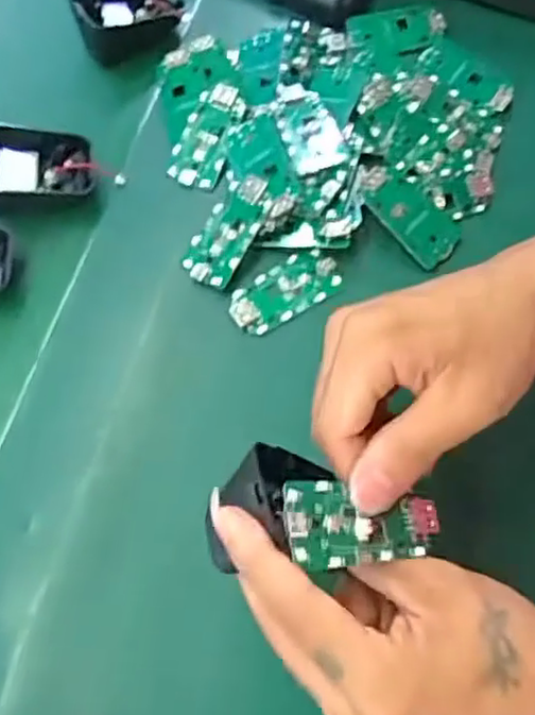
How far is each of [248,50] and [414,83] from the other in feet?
0.351

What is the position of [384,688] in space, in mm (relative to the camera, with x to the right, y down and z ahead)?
(39, 108, 235)

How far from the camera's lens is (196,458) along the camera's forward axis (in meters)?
0.371

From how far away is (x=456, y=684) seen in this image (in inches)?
9.49

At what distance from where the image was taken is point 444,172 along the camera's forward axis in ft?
1.327

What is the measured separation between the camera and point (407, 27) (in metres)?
0.450

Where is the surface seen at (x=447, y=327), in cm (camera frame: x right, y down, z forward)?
(6.9, -1.1, 26.4)

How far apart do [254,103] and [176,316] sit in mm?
144

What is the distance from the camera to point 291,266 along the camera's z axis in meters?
0.396

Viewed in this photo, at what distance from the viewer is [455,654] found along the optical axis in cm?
24.5

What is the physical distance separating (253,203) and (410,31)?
0.572 feet

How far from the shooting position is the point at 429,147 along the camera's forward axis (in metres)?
0.406

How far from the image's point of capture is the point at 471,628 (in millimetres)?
253

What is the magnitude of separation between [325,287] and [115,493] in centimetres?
15.5

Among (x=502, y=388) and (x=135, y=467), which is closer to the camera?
(x=502, y=388)

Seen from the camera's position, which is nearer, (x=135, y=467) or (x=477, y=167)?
(x=135, y=467)

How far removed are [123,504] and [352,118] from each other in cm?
25.3

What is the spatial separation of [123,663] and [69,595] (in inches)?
1.58

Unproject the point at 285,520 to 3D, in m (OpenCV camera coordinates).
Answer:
(0.007, 0.058, 0.258)

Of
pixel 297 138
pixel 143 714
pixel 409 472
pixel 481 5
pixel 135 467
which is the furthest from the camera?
pixel 481 5

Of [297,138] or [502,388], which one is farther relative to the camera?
[297,138]

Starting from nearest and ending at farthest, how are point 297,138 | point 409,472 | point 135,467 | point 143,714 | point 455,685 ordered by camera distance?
point 455,685 < point 409,472 < point 143,714 < point 135,467 < point 297,138

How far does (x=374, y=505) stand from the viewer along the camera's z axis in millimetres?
269
